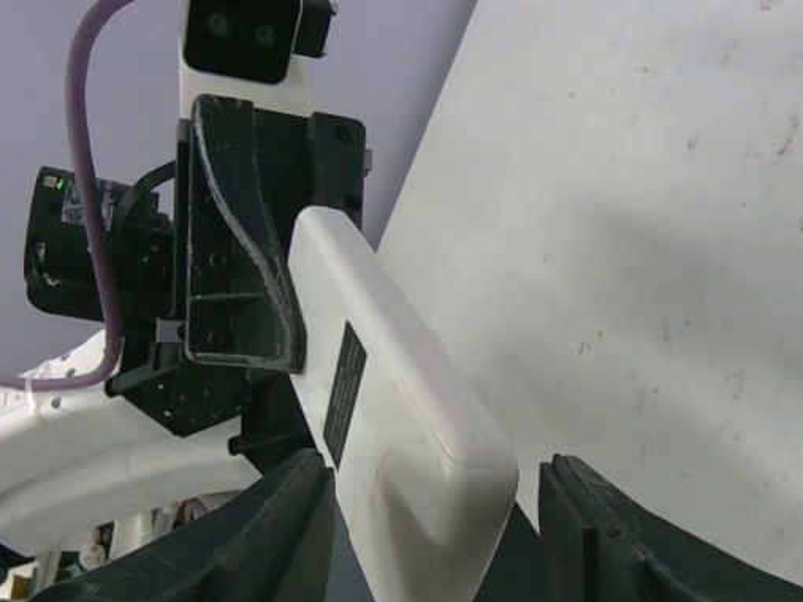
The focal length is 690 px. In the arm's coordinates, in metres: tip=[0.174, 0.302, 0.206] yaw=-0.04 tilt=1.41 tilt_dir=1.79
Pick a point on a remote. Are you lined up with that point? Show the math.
Remote: pixel (393, 412)
Going straight down, the gripper lands at: (435, 463)
Offset right in the picture: about 0.000 m
Offset up in the picture: about 0.010 m
Picture right, in the arm's axes = (cos(yaw), sin(yaw)) = (cos(-0.04), sin(-0.04)) = (0.999, -0.040)
Picture up, in the arm's axes = (-sin(yaw), cos(yaw)) = (0.040, 0.999)
Move = offset right * picture right + offset up * picture up = 0.000 * (0.999, -0.040) + 0.010 * (0.040, 0.999) = (0.000, 0.010) m
Goal = tip + move = (0.174, 0.302) + (0.000, 0.010) = (0.174, 0.312) m
Length of the move = sqrt(0.000^2 + 0.010^2) = 0.010 m
Lined up (within 0.02 m)? 0.010 < 0.02, so yes
